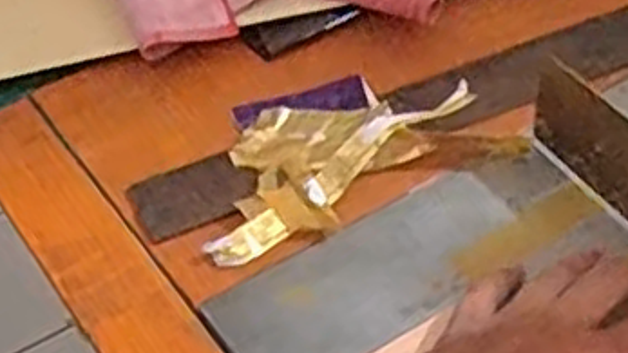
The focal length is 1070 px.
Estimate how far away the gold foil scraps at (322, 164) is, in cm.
58.9
